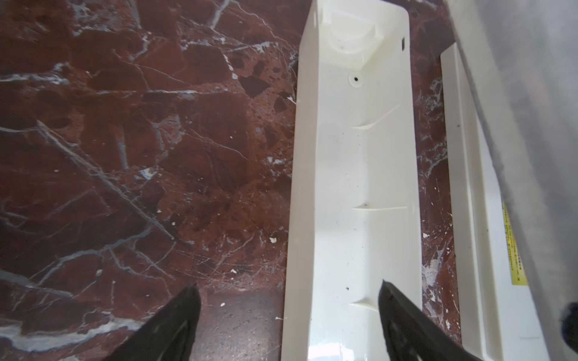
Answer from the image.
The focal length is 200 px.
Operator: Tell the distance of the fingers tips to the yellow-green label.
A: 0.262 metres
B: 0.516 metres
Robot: A
